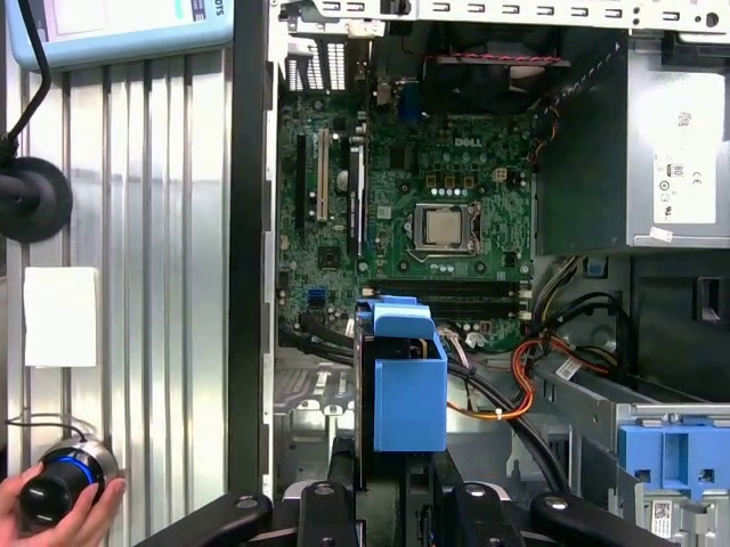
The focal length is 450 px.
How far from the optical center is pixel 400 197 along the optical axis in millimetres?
433

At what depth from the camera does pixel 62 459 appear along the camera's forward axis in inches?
16.41

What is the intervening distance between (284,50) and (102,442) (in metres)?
0.402

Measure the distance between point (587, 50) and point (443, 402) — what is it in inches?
12.05

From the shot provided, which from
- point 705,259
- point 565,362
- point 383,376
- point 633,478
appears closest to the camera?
point 383,376

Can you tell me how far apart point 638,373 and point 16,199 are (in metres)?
0.602

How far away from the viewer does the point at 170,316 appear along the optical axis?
1.455 ft

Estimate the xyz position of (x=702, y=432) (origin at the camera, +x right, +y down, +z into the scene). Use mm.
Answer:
(217, 99, 287)

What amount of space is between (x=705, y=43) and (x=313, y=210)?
0.315 meters

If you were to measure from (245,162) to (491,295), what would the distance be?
10.43 inches

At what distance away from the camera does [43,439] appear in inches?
17.20

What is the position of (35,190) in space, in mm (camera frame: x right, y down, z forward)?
(-315, -84, 426)

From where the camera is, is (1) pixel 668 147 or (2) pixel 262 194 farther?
(1) pixel 668 147

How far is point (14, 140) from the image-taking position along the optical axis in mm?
385

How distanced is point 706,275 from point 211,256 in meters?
0.427

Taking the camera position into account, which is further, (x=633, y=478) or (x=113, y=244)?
(x=113, y=244)

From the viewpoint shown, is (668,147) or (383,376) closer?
(383,376)

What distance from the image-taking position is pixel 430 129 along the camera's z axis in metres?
0.435

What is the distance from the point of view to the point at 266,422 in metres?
0.281

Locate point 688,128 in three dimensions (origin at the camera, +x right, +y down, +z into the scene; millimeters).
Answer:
(217, -101, 299)

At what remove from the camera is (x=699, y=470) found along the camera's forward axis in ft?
0.951

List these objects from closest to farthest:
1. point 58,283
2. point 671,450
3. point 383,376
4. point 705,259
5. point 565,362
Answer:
point 383,376
point 671,450
point 705,259
point 565,362
point 58,283

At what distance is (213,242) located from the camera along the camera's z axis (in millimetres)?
443
